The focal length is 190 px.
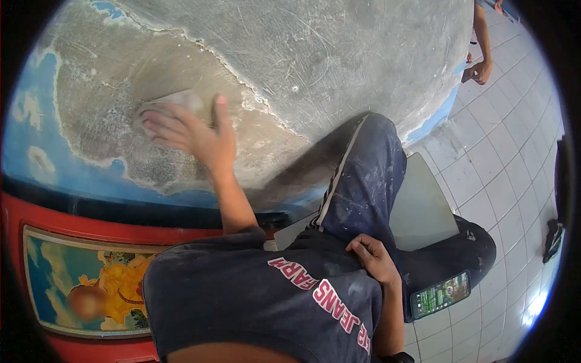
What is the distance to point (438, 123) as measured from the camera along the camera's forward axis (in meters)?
0.67

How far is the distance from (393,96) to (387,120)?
9.1 cm

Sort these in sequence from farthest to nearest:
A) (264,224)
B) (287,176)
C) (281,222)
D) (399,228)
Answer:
1. (281,222)
2. (264,224)
3. (287,176)
4. (399,228)

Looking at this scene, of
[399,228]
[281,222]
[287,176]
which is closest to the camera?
[399,228]

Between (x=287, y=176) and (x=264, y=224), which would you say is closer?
(x=287, y=176)

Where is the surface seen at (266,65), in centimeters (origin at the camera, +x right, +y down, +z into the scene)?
(-2.8, -17.6, 24.0)

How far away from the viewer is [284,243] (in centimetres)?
65.5

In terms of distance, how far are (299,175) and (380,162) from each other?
332 mm

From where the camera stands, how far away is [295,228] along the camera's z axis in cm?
66.0

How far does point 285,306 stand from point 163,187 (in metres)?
0.41

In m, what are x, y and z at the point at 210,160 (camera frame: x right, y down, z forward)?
(-0.124, -0.036, 0.288)

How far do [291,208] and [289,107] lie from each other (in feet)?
2.51

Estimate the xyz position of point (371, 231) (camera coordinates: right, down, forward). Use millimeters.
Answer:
(203, 116, 397)

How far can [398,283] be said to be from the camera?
0.29m

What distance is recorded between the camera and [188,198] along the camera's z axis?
49.1cm

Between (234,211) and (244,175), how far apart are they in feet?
0.61

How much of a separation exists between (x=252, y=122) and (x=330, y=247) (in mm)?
309

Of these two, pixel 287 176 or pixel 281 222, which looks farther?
pixel 281 222

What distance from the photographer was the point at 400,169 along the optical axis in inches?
17.05

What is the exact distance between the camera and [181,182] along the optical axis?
419mm

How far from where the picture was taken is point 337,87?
0.33 m

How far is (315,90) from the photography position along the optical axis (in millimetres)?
320
